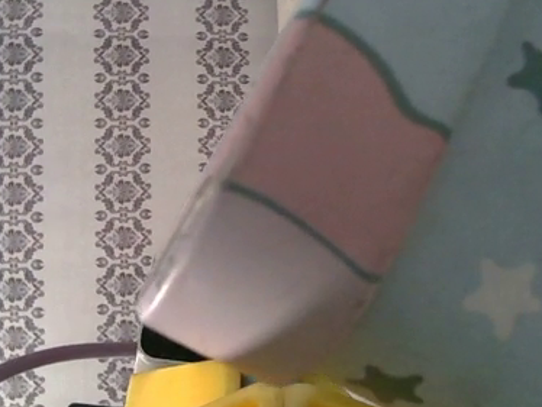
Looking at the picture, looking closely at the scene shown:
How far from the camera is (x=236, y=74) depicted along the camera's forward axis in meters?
0.770

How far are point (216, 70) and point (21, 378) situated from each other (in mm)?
464

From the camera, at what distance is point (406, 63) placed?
52 mm

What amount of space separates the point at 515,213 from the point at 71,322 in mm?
732

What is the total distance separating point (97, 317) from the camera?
28.56 inches

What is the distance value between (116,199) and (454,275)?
28.07 inches

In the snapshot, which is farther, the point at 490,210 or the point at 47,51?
the point at 47,51

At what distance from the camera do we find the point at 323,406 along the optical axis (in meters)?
0.082

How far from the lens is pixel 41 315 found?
0.715m

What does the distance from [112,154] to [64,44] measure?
15.5 cm

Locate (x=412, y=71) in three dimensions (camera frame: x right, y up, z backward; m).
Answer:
(0.013, 0.012, -0.053)

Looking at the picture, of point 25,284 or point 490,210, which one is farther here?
point 25,284

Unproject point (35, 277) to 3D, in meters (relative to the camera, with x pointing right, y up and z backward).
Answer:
(-0.294, -0.092, -0.716)

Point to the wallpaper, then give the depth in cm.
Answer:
(7, 102), 72.2 cm

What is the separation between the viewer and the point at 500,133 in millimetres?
56

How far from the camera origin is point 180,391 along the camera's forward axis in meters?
0.123

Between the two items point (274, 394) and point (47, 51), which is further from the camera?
point (47, 51)

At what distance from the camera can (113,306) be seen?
729 mm
